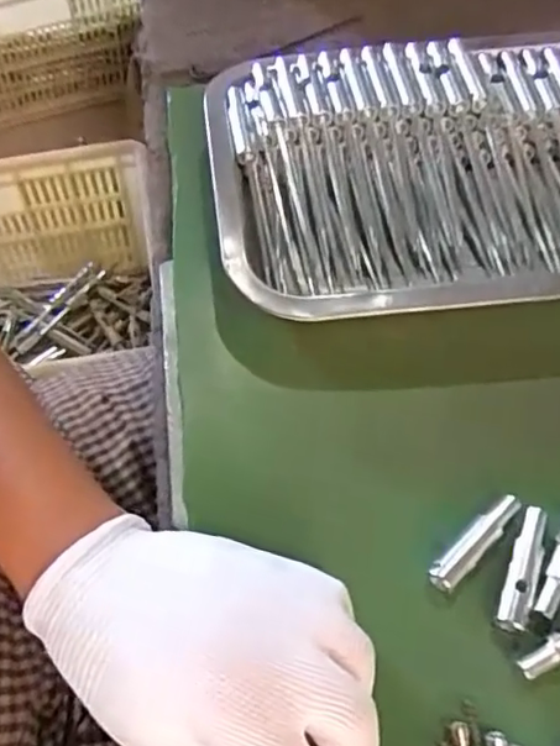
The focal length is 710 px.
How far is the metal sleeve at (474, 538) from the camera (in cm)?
30.2
